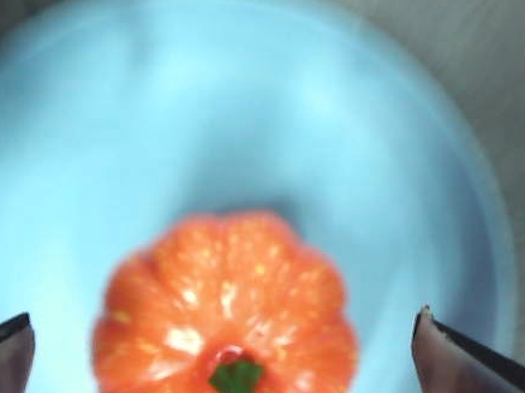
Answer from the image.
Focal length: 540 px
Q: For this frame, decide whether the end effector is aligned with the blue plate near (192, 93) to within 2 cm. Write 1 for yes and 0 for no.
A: 0
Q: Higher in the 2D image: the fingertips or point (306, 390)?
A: The fingertips
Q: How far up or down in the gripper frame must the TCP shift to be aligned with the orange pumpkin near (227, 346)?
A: Down by 1.0 cm
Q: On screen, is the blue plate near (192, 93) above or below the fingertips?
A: Above
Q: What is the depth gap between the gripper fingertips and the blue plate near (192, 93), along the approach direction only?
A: 8.9 cm
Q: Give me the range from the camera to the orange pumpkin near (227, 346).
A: 14.3 cm
